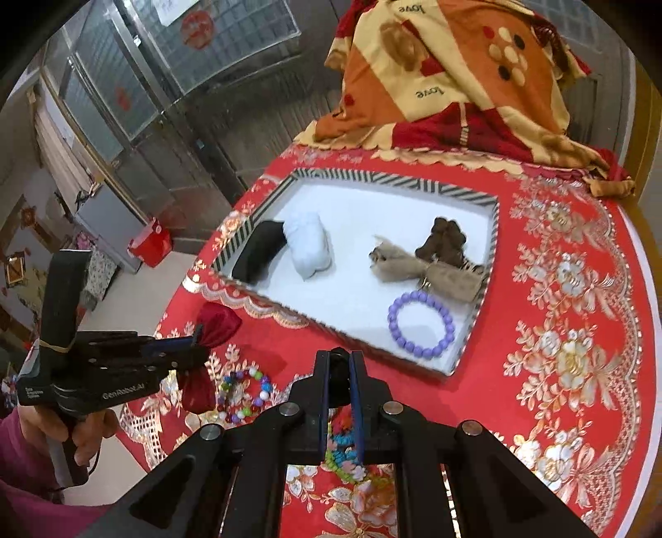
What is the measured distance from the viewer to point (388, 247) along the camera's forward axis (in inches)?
10.21

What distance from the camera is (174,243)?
213.9cm

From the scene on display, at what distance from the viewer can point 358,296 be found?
0.277 metres

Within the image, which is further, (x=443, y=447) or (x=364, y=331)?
(x=364, y=331)

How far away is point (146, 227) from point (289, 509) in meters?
2.772

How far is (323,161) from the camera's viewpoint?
1.542ft

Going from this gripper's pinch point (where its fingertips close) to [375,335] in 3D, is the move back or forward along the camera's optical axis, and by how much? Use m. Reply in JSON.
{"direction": "forward", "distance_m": 0.119}

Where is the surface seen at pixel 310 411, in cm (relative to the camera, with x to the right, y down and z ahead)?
(-0.8, 4.1, 8.2)

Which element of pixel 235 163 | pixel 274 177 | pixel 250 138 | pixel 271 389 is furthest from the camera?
pixel 235 163

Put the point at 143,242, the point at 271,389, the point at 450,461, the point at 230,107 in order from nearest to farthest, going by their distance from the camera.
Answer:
the point at 450,461, the point at 271,389, the point at 230,107, the point at 143,242

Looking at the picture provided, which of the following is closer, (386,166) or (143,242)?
(386,166)

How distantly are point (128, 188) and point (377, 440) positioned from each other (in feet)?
9.055

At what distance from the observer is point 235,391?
0.859 feet

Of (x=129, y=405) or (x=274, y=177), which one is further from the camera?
(x=274, y=177)

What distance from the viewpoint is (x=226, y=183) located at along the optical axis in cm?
117.3

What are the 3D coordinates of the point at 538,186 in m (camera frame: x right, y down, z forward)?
(0.335, -0.175, 0.288)

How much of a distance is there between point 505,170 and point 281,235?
1.261 ft

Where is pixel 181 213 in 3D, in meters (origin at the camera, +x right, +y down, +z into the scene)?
(-1.167, -0.618, 1.649)

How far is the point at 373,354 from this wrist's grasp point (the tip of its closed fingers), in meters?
0.120

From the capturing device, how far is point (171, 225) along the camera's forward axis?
196.7 cm

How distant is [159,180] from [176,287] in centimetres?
85.1

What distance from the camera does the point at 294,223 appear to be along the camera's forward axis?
1.031 feet

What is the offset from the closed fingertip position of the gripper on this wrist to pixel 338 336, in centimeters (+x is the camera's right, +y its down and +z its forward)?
(0.4, 0.6, 11.8)

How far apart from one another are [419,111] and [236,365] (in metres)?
0.557

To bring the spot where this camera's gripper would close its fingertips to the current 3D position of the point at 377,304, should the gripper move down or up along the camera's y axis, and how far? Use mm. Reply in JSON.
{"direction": "up", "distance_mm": 25}

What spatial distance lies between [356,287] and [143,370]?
0.225 metres

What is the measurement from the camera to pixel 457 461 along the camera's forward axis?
0.058 meters
